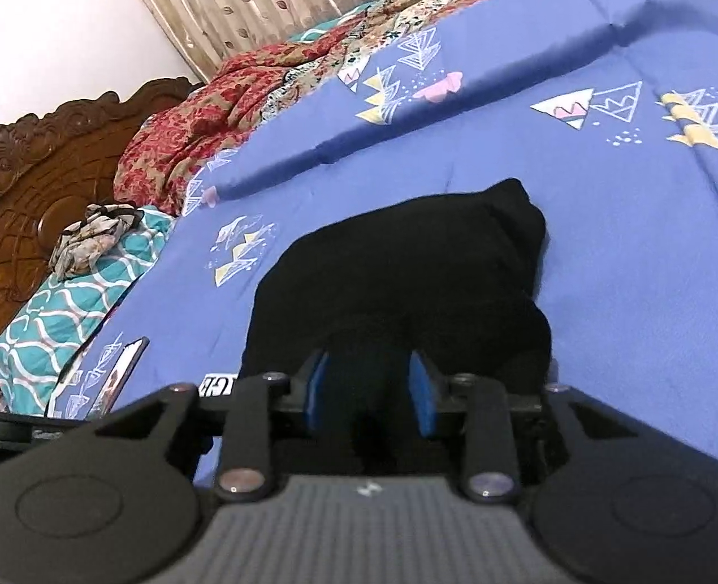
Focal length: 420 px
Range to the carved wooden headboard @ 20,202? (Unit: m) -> 0.899
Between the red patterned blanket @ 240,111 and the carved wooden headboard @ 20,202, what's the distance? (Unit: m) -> 0.719
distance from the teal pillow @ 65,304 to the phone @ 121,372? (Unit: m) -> 0.348
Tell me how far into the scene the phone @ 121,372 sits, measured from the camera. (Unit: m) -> 0.539
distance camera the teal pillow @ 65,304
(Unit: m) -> 0.733
